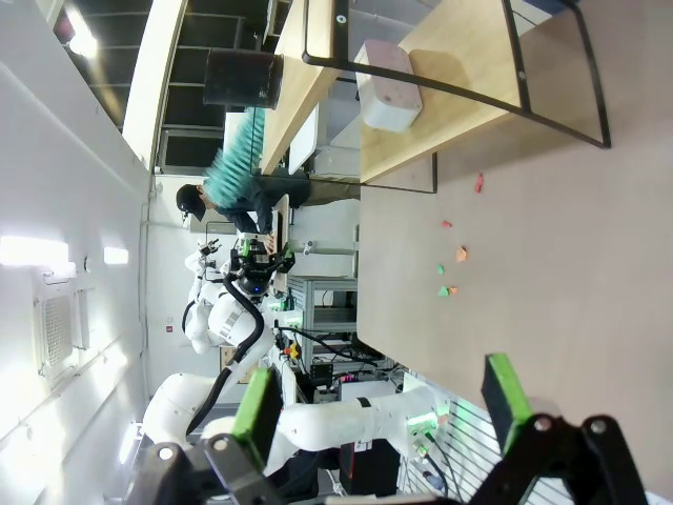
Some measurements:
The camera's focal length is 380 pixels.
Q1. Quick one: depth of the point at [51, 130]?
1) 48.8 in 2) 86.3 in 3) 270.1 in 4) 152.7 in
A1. 2)

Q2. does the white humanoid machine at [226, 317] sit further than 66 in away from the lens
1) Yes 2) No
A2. 2)

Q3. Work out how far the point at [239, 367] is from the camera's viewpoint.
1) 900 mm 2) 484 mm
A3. 1)

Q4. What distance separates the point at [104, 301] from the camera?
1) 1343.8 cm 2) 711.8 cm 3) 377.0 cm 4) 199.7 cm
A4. 3)

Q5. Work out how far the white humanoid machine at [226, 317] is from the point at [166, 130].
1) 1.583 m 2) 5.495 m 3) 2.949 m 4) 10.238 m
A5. 2)

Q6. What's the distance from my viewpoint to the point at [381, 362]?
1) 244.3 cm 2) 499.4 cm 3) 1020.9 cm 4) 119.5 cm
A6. 1)

